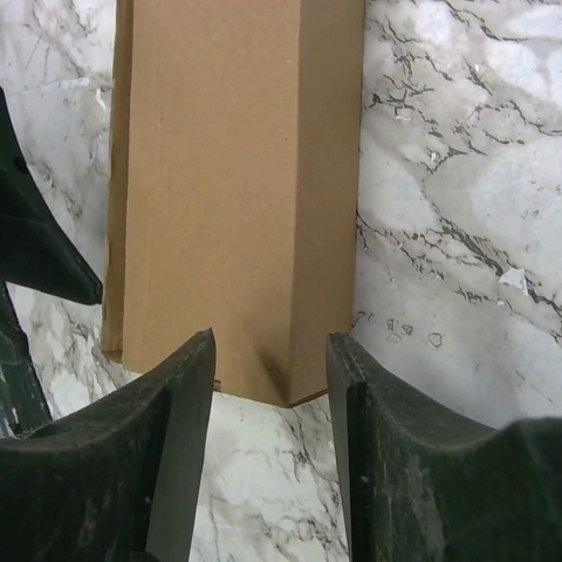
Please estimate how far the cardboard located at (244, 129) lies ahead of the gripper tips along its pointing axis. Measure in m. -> 0.068 m
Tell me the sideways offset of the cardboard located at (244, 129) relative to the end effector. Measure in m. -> left by 0.009 m
